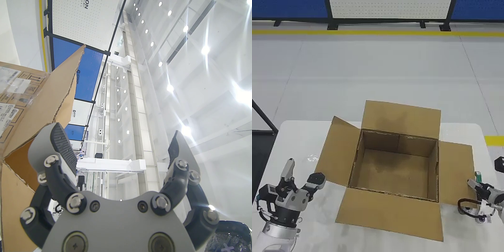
Is pixel (144, 106) more than 11 metres from where the picture was taken? True or false?
false

Give an estimate of the distance between pixel (115, 89) and pixel (48, 50). Use m. Just the number.
6.2

Does pixel (233, 116) sit beyond the 7.3 metres mark from the camera? True or false?
false

Is pixel (17, 88) or is pixel (115, 89) the farther one from the camera?
pixel (115, 89)

